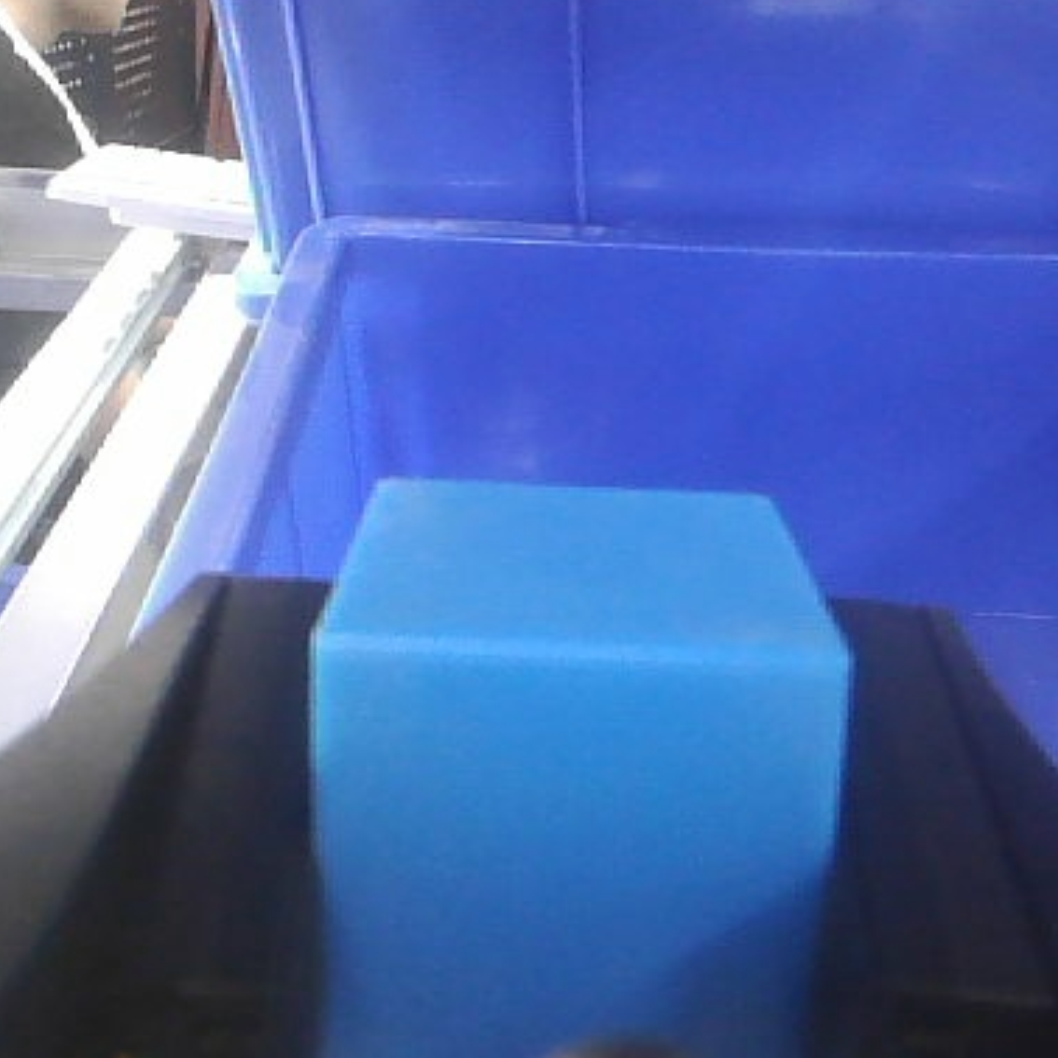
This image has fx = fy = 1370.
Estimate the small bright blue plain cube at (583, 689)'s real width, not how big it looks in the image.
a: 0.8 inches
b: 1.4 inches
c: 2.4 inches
b
